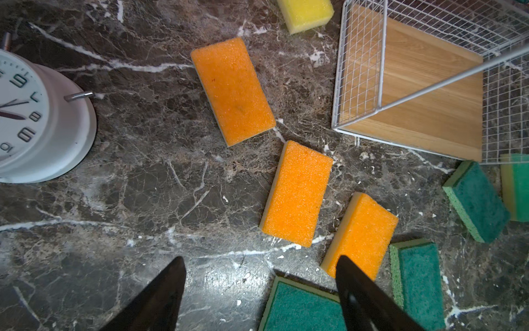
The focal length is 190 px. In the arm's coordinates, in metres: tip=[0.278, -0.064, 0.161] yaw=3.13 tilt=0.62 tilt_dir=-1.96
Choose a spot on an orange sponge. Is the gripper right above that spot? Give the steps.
Orange sponge: pixel (289, 219)
Where the gripper would land: (230, 215)
Gap right in the picture ≈ 0.072 m
Gap up in the picture ≈ -0.005 m
Picture right, in the arm's axes = (cos(yaw), sin(yaw)) = (cos(3.13), sin(3.13)) = (-1.000, 0.012)
Picture up, in the arm's axes = (-sin(yaw), cos(yaw)) = (-0.012, -1.000)
Move = gap right * picture right + gap up * picture up = 0.072 * (-1.000, 0.012) + (-0.005) * (-0.012, -1.000) = (-0.072, 0.006) m
Target = tip + move = (0.278, -0.064) + (-0.072, 0.006) = (0.206, -0.058) m
Length of the move = sqrt((-0.072)^2 + 0.006^2) = 0.072 m
Lined up (within 0.02 m)? 0.072 >= 0.02, so no
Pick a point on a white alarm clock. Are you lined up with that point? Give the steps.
White alarm clock: pixel (46, 122)
Where the gripper would land: (230, 215)
Gap right in the picture ≈ -0.163 m
Gap up in the picture ≈ 0.089 m
Picture right, in the arm's axes = (cos(yaw), sin(yaw)) = (cos(3.13), sin(3.13)) = (-1.000, 0.012)
Picture up, in the arm's axes = (-sin(yaw), cos(yaw)) = (-0.012, -1.000)
Move = gap right * picture right + gap up * picture up = -0.163 * (-1.000, 0.012) + 0.089 * (-0.012, -1.000) = (0.162, -0.091) m
Target = tip + move = (0.278, -0.064) + (0.162, -0.091) = (0.440, -0.155) m
Length of the move = sqrt(0.162^2 + (-0.091)^2) = 0.186 m
Lined up (within 0.02 m)? 0.186 >= 0.02, so no
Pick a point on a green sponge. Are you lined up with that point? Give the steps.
Green sponge: pixel (416, 274)
Where the gripper would land: (230, 215)
Gap right in the picture ≈ 0.270 m
Gap up in the picture ≈ -0.088 m
Picture right, in the arm's axes = (cos(yaw), sin(yaw)) = (cos(3.13), sin(3.13)) = (-1.000, 0.012)
Picture up, in the arm's axes = (-sin(yaw), cos(yaw)) = (-0.012, -1.000)
Move = gap right * picture right + gap up * picture up = 0.270 * (-1.000, 0.012) + (-0.088) * (-0.012, -1.000) = (-0.269, 0.091) m
Target = tip + move = (0.278, -0.064) + (-0.269, 0.091) = (0.009, 0.027) m
Length of the move = sqrt((-0.269)^2 + 0.091^2) = 0.284 m
Lined up (within 0.02 m)? 0.284 >= 0.02, so no
